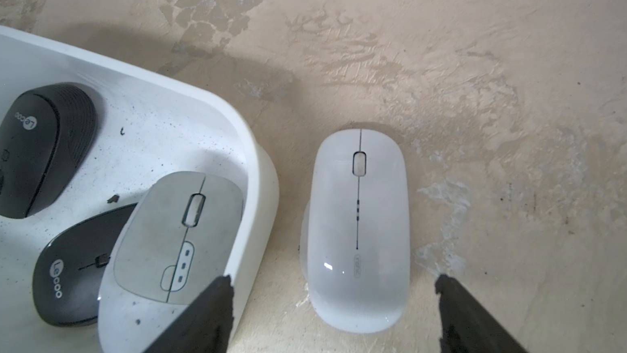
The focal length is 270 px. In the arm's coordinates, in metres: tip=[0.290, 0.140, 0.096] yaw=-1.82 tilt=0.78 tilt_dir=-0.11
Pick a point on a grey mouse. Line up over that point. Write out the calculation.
Grey mouse: pixel (178, 232)
Spot straight below the gripper: (348, 275)
Offset right in the image ≈ -0.096 m
Offset up in the image ≈ 0.019 m
Image right, in the arm's axes = (cos(yaw), sin(yaw)) = (cos(-1.82), sin(-1.82)) = (-0.247, -0.969)
Image up, in the arm's axes = (-sin(yaw), cos(yaw)) = (0.969, -0.247)
Move = offset right · image right + offset up · image up = -0.096 · (-0.247, -0.969) + 0.019 · (0.969, -0.247) = (0.042, 0.088) m
Goal = tip + move = (0.290, 0.140) + (0.042, 0.088) = (0.332, 0.228) m
Length of the move = √(0.042² + 0.088²) = 0.098 m
Lined up before moving (within 0.02 m)? 0.098 ≥ 0.02, so no
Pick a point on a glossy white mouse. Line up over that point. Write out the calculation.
Glossy white mouse: pixel (357, 219)
Spot straight below the gripper: (348, 275)
Offset right in the image ≈ 0.005 m
Offset up in the image ≈ 0.026 m
Image right, in the arm's axes = (cos(yaw), sin(yaw)) = (cos(-1.82), sin(-1.82)) = (-0.247, -0.969)
Image up, in the arm's axes = (-sin(yaw), cos(yaw)) = (0.969, -0.247)
Move = offset right · image right + offset up · image up = 0.005 · (-0.247, -0.969) + 0.026 · (0.969, -0.247) = (0.024, -0.011) m
Goal = tip + move = (0.290, 0.140) + (0.024, -0.011) = (0.314, 0.129) m
Length of the move = √(0.024² + (-0.011)²) = 0.026 m
Lined up before moving (within 0.02 m)? 0.026 ≥ 0.02, so no
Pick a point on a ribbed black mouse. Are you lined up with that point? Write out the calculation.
Ribbed black mouse: pixel (39, 147)
Spot straight below the gripper: (348, 275)
Offset right in the image ≈ -0.216 m
Offset up in the image ≈ 0.070 m
Image right, in the arm's axes = (cos(yaw), sin(yaw)) = (cos(-1.82), sin(-1.82)) = (-0.247, -0.969)
Image up, in the arm's axes = (-sin(yaw), cos(yaw)) = (0.969, -0.247)
Move = offset right · image right + offset up · image up = -0.216 · (-0.247, -0.969) + 0.070 · (0.969, -0.247) = (0.121, 0.192) m
Goal = tip + move = (0.290, 0.140) + (0.121, 0.192) = (0.411, 0.332) m
Length of the move = √(0.121² + 0.192²) = 0.227 m
Lined up (within 0.02 m)? 0.227 ≥ 0.02, so no
